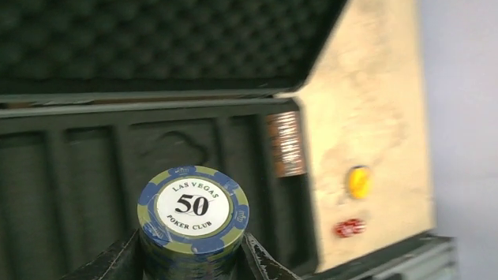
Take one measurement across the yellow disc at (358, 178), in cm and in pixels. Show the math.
Real size ≈ 5.0 cm
Edges: (358, 166), (358, 199)
Apparent size = 199 − 166 = 33 px
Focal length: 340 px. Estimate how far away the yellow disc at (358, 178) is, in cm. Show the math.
Distance = focal length × real size ÷ apparent size = 340 × 5.0 ÷ 33 = 51.5 cm
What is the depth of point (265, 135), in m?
0.365
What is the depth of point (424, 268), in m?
0.622
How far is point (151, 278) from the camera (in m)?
0.115
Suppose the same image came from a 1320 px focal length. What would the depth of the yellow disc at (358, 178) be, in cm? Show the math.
Distance = focal length × real size ÷ apparent size = 1320 × 5.0 ÷ 33 = 200.0 cm
